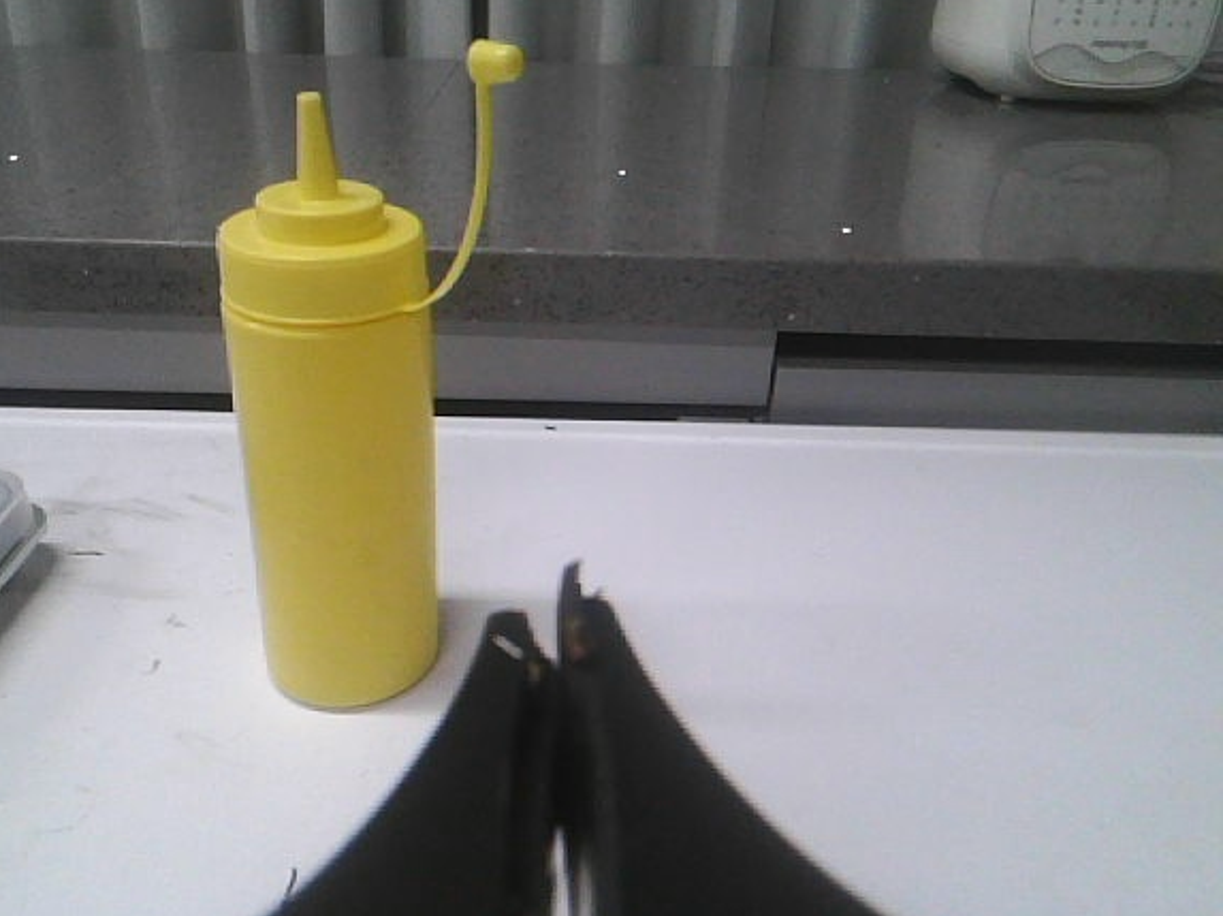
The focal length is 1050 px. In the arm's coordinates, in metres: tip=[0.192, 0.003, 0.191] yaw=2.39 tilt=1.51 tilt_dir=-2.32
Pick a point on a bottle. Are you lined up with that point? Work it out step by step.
Bottle: at (329, 477)
Where the gripper would land if lowered straight down: below the image
Offset right in the image ≈ -0.069 m
Offset up in the image ≈ 0.189 m
Image right, in the arm's axes = (cos(yaw), sin(yaw)) = (cos(2.39), sin(2.39)) = (-0.731, 0.683)
Image up, in the arm's axes = (-sin(yaw), cos(yaw)) = (-0.683, -0.731)
Move = offset right × image right + offset up × image up = -0.069 × (-0.731, 0.683) + 0.189 × (-0.683, -0.731) = (-0.079, -0.185) m
Target = tip + move = (0.192, 0.003) + (-0.079, -0.185) = (0.113, -0.182) m
Length of the move = √((-0.079)² + (-0.185)²) = 0.201 m
Lined up (within 0.02 m)? 0.201 ≥ 0.02, so no
